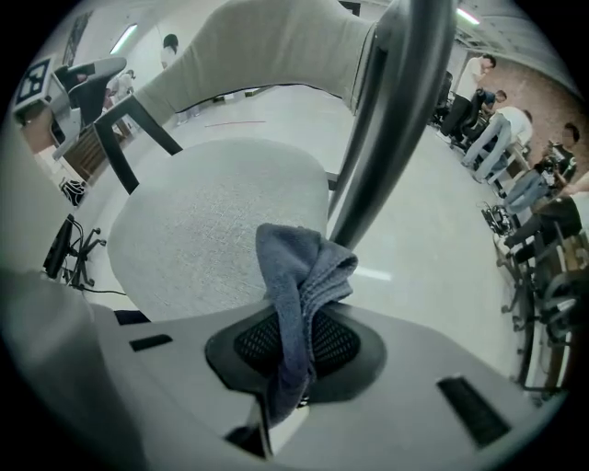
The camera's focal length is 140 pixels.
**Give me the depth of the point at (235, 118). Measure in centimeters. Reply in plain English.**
Looking through the camera, the point at (235, 118) is about 138.8 centimeters away.

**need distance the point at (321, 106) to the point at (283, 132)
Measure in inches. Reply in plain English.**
The point at (321, 106) and the point at (283, 132) are 39.3 inches apart.

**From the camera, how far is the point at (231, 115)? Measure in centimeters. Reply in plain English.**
Relative to the camera, the point at (231, 115) sits at a depth of 145.4 centimeters.

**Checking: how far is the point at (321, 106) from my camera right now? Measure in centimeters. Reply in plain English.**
From where the picture was taken, the point at (321, 106) is about 152.6 centimeters away.

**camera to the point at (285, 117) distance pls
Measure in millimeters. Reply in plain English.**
The depth of the point at (285, 117) is 1320 millimeters.

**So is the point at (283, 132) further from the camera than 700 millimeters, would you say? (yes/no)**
Yes.

